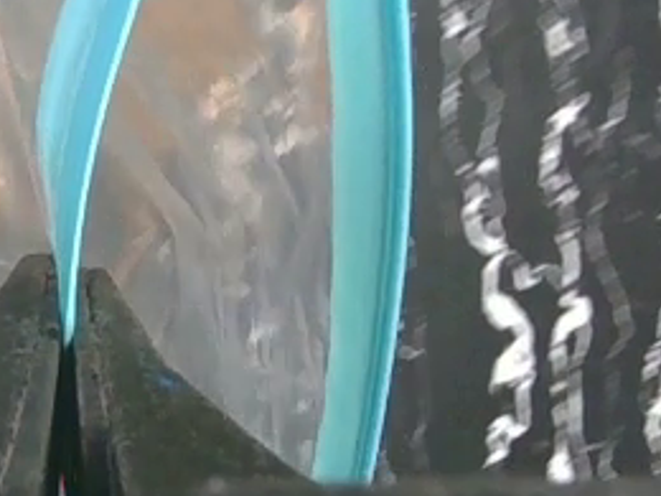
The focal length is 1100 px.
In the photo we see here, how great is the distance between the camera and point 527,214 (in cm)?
57.0

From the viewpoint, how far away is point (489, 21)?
553 millimetres

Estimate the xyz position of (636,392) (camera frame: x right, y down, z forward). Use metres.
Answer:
(0.151, 0.072, 0.615)

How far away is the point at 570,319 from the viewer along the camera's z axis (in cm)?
58.7

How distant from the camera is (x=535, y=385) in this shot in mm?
574

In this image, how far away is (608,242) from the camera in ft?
1.98

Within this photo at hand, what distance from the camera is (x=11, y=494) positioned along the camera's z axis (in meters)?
0.08

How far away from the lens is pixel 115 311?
121mm

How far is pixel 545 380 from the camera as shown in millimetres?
579

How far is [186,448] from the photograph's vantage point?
3.41 inches
